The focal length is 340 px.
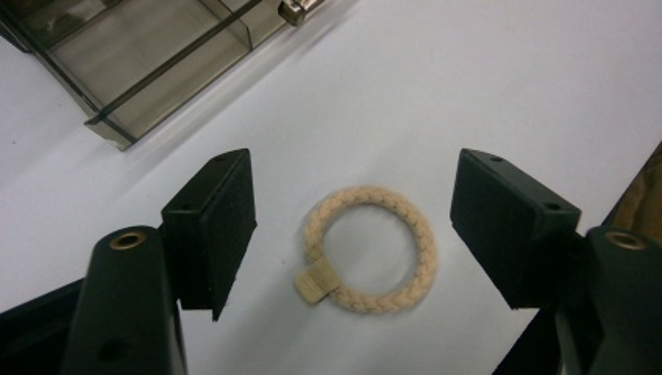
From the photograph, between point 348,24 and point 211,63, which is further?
point 348,24

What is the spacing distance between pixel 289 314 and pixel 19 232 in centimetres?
12.3

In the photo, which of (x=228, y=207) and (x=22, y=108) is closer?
(x=228, y=207)

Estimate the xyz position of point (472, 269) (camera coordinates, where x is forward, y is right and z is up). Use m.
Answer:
(0.153, 0.064, -0.037)

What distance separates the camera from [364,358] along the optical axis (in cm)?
14.1

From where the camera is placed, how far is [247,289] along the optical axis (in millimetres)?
146

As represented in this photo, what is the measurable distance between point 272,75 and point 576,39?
0.566ft

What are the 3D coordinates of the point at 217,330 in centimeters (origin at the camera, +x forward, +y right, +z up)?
(14.1, -4.7, -6.0)

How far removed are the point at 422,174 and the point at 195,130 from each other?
0.366 feet

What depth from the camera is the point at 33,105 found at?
16.1cm

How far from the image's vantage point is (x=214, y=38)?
0.477 feet

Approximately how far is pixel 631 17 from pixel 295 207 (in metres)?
0.22

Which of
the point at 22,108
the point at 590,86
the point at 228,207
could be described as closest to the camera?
the point at 228,207

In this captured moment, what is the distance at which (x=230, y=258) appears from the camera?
0.09m

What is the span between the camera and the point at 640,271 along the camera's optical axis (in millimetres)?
61

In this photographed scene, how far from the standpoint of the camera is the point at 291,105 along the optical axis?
6.69 inches

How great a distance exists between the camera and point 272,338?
141 millimetres
